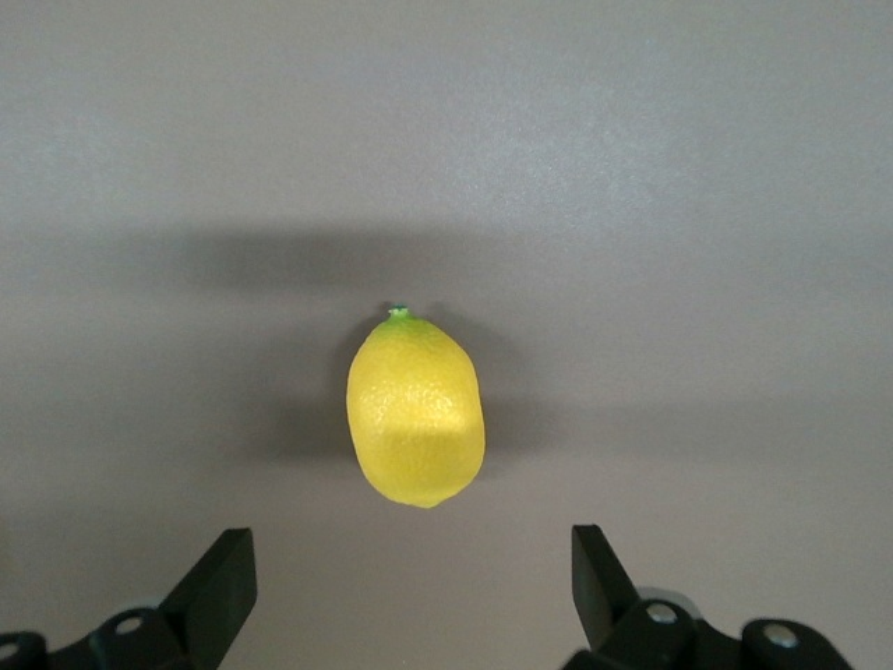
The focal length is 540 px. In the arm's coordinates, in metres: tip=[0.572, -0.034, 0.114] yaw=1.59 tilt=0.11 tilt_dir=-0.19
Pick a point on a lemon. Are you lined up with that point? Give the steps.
Lemon: pixel (413, 397)
Where the gripper would land: (424, 451)
Offset right in the picture ~ -0.005 m
Offset up in the picture ~ 0.022 m
Picture right, in the arm's axes = (cos(yaw), sin(yaw)) = (cos(1.59), sin(1.59)) = (-0.019, 1.000)
Picture up, in the arm's axes = (-sin(yaw), cos(yaw)) = (-1.000, -0.019)
Move = offset right * picture right + offset up * picture up = -0.005 * (-0.019, 1.000) + 0.022 * (-1.000, -0.019) = (-0.022, -0.005) m
Target = tip + move = (0.572, -0.034) + (-0.022, -0.005) = (0.550, -0.039) m
Distance to move = sqrt((-0.022)**2 + (-0.005)**2) = 0.023 m
Lined up (within 0.02 m)? 0.023 >= 0.02, so no
